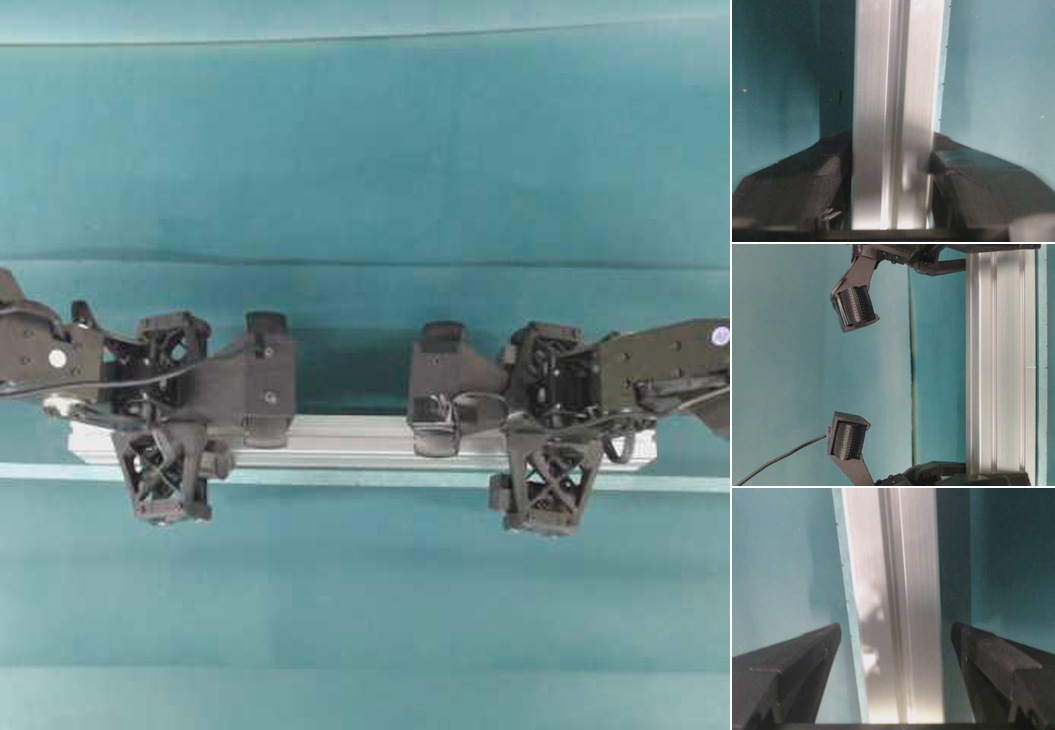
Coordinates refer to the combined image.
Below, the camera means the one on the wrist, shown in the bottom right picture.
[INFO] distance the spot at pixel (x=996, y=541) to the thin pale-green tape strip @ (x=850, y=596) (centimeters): 8
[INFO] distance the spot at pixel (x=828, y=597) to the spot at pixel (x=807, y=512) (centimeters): 4
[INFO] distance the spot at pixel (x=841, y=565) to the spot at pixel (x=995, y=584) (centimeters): 8
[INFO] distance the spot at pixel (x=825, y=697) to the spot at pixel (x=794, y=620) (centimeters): 5
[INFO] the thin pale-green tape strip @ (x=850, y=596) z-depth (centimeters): 17
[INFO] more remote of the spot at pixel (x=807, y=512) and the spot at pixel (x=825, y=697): spot at pixel (x=825, y=697)
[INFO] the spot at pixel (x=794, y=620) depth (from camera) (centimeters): 18
